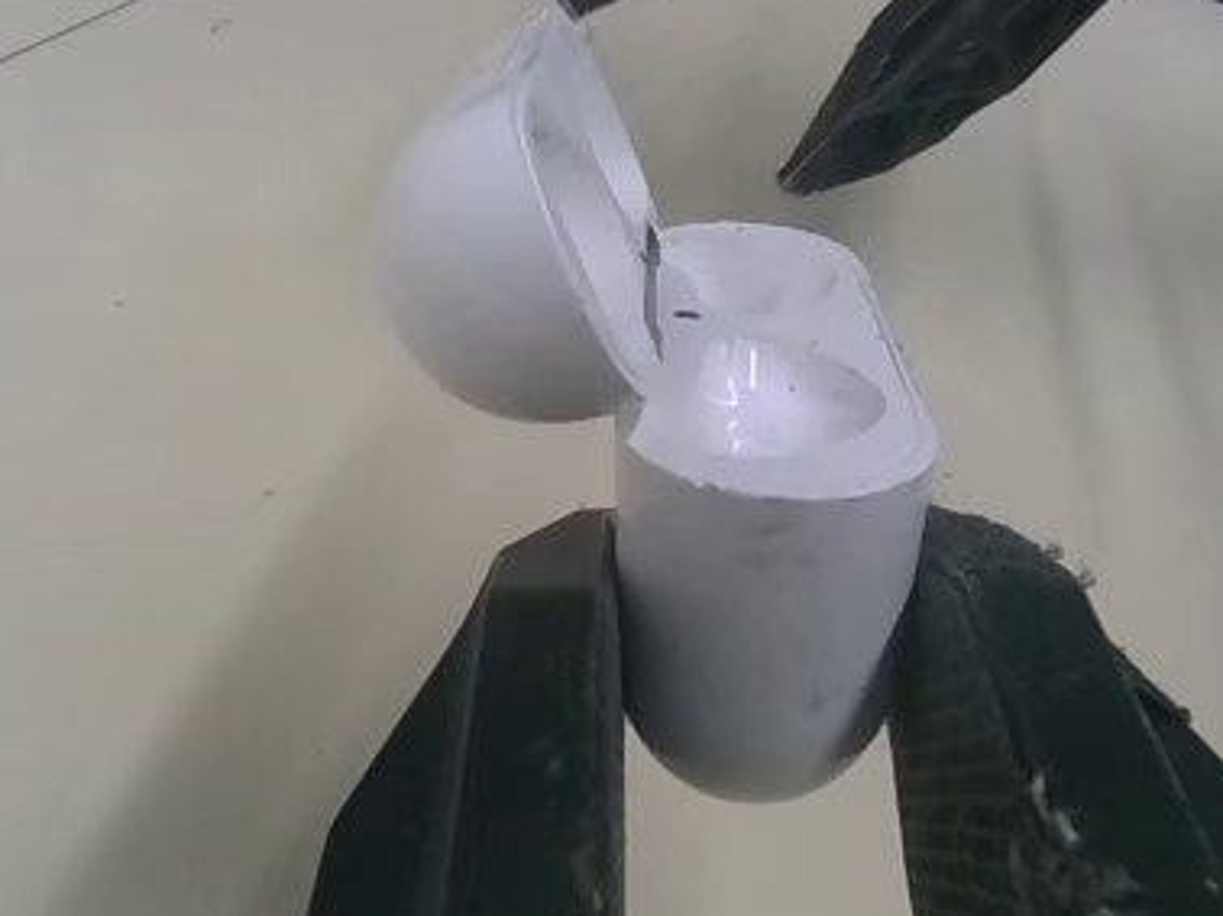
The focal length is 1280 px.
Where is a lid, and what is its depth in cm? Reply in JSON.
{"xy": [522, 208], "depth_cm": 7.7}
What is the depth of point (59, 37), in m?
0.332
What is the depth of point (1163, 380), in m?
0.330
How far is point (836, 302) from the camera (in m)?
0.086
